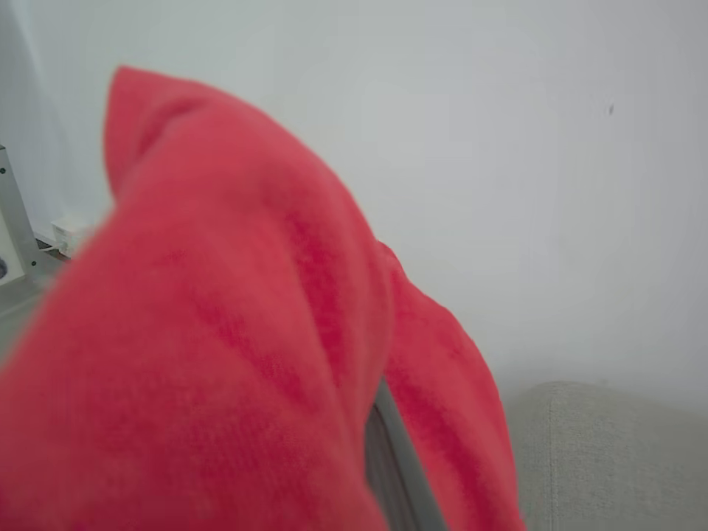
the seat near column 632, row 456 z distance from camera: 31.3 centimeters
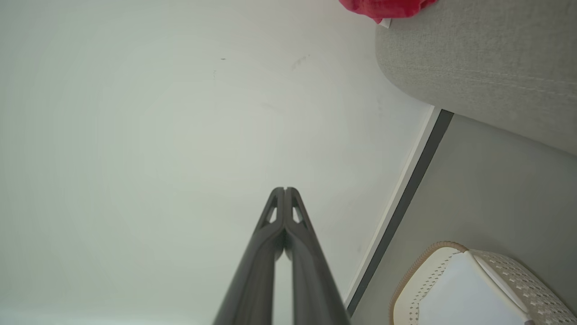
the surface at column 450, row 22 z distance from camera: 19.3 centimeters
